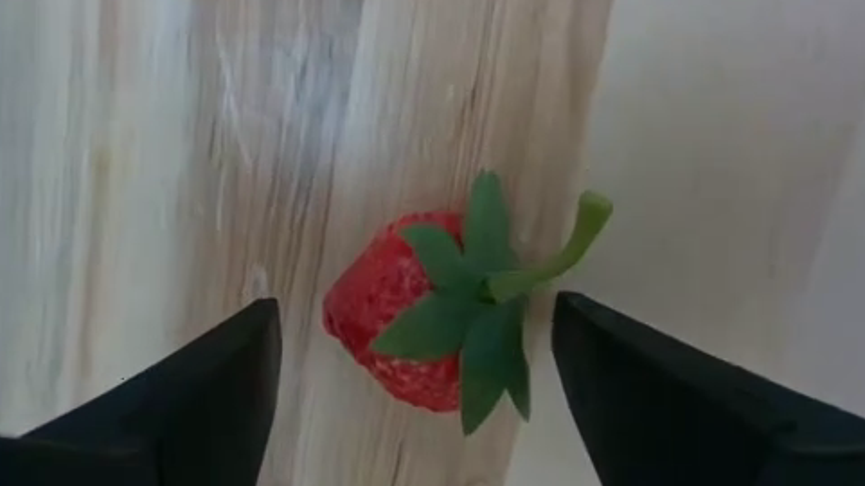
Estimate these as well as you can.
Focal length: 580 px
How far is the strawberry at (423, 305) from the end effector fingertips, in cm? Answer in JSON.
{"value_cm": 1.0}
